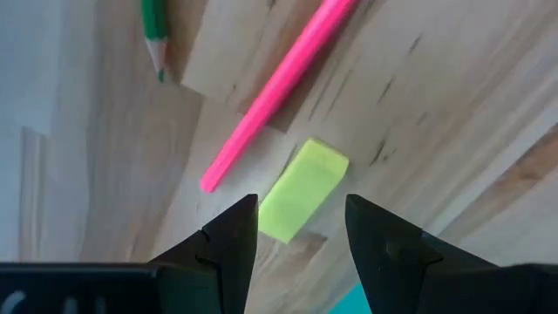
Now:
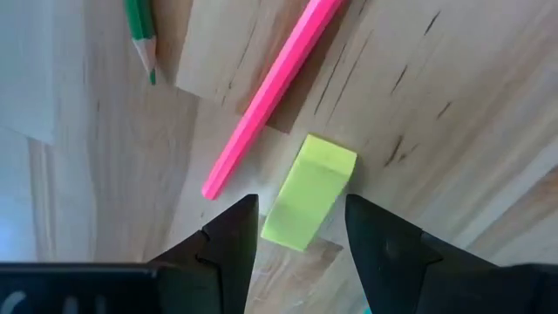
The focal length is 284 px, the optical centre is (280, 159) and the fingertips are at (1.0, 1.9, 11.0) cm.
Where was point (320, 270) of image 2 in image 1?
[305, 261]
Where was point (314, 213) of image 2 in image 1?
[305, 208]
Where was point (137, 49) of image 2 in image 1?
[148, 48]
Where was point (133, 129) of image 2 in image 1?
[136, 124]
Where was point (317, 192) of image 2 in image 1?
[309, 187]
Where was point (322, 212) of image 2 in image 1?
[312, 207]
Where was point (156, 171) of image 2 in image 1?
[155, 165]
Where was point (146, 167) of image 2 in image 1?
[145, 161]
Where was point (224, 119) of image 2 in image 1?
[226, 117]
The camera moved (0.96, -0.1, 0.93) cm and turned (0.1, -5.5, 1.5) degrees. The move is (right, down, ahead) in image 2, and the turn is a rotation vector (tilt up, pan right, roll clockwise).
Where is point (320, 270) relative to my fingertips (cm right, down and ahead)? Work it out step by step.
Same point in image 1: (305, 261)
Lens distortion: small
Without the rotation = (305, 261) rotated by (-0.1, 5.5, -1.5) degrees = (336, 262)
Disparity in x = 336 - 320 = 16 px
Pixels from centre = 336 - 280 = 56 px
Depth = (focal length × move right - pixels from centre × move ahead) / disparity = (284 × 0.96 - 56 × 0.93) / 16 = (272.64 - 52.08) / 16 = 220.56 / 16 = 13.8 cm
Right of the camera = (x - centre x) × depth / focal length = (320 - 280) × 13.8 / 284 = 1.9 cm
Down from the camera = (y - centre y) × depth / focal length = (270 - 159) × 13.8 / 284 = 5.4 cm
Offset = (right, down, depth) - fingertips = (1.9, 5.4, 13.8) - (1.0, 1.9, 11.0) = (0.9, 3.5, 2.8) cm
Between the fingers? no
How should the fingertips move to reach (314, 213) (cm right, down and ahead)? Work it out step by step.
Same point in image 1: (305, 208)
Lens distortion: small
Without the rotation = (305, 208) rotated by (-0.1, 5.5, -1.5) degrees = (334, 208)
Disparity in x = 334 - 314 = 20 px
Pixels from centre = 334 - 280 = 54 px
Depth = (focal length × move right - pixels from centre × move ahead) / disparity = (284 × 0.96 - 54 × 0.93) / 20 = (272.64 - 50.22) / 20 = 222.42 / 20 = 11.1 cm
Right of the camera = (x - centre x) × depth / focal length = (314 - 280) × 11.1 / 284 = 1.3 cm
Down from the camera = (y - centre y) × depth / focal length = (213 - 159) × 11.1 / 284 = 2.1 cm
Offset = (right, down, depth) - fingertips = (1.3, 2.1, 11.1) - (1.0, 1.9, 11.0) = (0.3, 0.2, 0.1) cm
Between the fingers? yes
